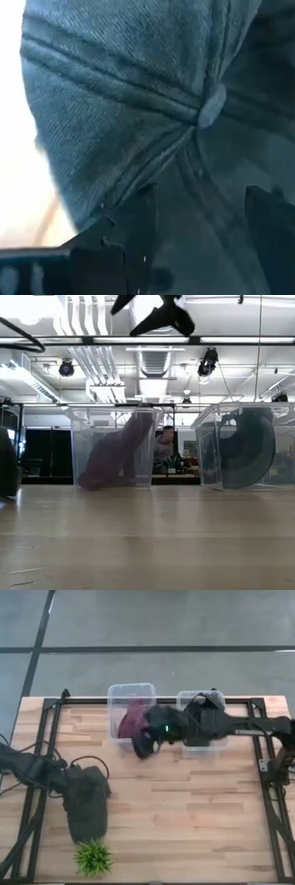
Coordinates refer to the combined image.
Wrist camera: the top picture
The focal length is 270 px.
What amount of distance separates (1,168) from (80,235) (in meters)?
0.122

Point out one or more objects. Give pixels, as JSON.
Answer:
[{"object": "top button", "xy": [211, 103]}]

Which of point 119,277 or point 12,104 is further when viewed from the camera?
point 12,104

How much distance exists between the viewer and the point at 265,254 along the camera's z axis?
84 millimetres

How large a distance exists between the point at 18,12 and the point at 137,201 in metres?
0.141

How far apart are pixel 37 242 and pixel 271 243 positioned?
0.459 ft

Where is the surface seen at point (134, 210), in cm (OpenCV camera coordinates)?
(-0.4, 1.9, 8.0)

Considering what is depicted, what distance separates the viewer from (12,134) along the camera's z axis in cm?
16.6

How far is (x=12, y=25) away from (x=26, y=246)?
5.12 inches

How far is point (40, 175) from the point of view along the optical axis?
0.548ft

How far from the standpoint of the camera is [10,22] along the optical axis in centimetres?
16.4

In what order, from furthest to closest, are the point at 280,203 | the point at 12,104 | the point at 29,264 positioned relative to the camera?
the point at 12,104 → the point at 280,203 → the point at 29,264

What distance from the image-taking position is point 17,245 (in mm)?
169

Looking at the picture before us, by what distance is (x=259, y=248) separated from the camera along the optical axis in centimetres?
8.9

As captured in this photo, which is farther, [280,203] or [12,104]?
[12,104]

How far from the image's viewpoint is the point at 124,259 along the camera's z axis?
0.060 metres

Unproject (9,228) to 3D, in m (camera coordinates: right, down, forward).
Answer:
(-0.082, 0.049, 0.168)

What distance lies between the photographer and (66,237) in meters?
0.168
